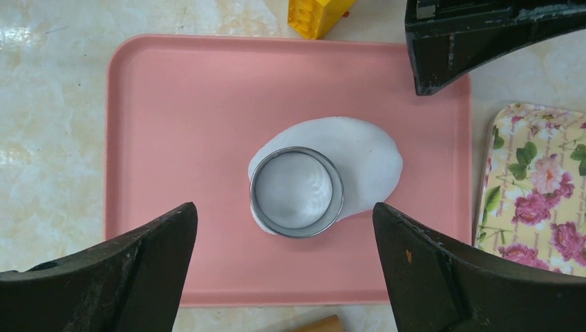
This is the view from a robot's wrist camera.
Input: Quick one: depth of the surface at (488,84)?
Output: 27 cm, roughly.
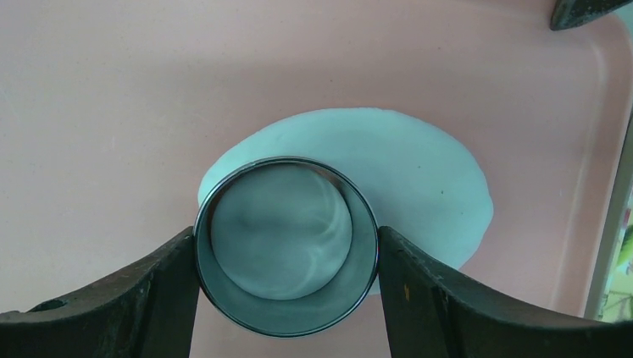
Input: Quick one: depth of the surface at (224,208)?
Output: 15 cm, roughly.
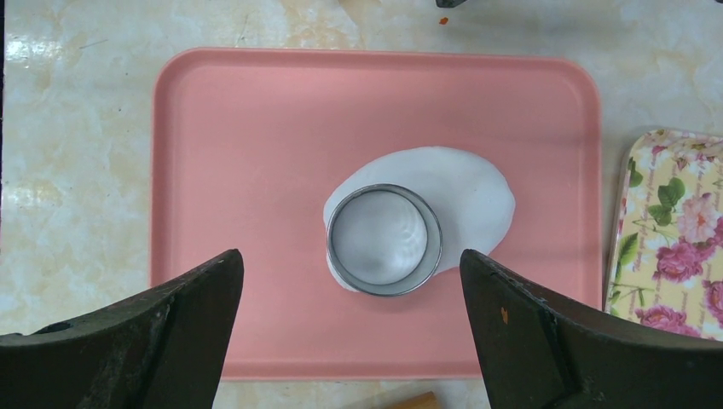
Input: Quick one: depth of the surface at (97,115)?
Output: 25 cm, roughly.
